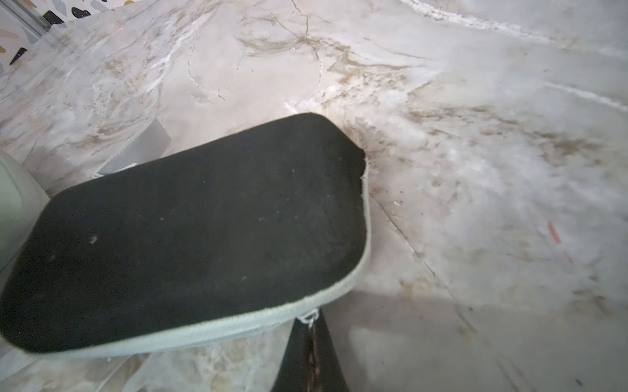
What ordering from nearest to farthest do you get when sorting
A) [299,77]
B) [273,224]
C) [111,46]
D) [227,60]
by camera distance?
[273,224] < [299,77] < [227,60] < [111,46]

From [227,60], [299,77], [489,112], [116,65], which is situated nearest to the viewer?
[489,112]

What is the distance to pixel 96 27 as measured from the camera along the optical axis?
15.91 inches

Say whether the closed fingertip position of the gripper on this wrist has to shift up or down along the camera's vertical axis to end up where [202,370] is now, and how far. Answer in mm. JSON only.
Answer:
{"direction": "down", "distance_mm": 27}

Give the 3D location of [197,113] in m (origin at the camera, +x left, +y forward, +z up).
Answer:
(0.101, 0.198, 0.068)

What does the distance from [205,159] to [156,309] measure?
6.4cm

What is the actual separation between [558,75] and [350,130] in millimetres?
118

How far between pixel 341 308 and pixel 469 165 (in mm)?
94

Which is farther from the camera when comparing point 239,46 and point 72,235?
point 239,46

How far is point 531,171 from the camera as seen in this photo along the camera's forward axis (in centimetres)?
10.5

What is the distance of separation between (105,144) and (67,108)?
0.134 meters

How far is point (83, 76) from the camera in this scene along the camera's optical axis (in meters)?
0.312

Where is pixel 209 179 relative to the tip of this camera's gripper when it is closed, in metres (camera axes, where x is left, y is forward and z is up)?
(0.048, 0.010, 0.057)

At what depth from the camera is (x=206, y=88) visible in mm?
213

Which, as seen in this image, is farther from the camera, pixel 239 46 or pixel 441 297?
pixel 239 46

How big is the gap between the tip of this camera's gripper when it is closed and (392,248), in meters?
0.049

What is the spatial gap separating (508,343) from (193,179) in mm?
145

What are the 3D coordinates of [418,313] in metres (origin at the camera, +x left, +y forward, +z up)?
(-0.046, 0.092, -0.047)

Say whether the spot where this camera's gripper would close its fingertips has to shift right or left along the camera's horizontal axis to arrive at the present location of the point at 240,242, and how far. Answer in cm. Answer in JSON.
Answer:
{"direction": "left", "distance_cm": 2.6}

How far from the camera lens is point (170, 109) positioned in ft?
0.700

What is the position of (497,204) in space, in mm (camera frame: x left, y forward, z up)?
(-88, 102, -4)

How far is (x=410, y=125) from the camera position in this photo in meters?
0.134

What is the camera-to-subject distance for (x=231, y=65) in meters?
0.220

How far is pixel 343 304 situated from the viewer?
0.101m

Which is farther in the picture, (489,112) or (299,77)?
(299,77)

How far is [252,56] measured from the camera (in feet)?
0.716

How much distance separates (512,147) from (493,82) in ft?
0.152
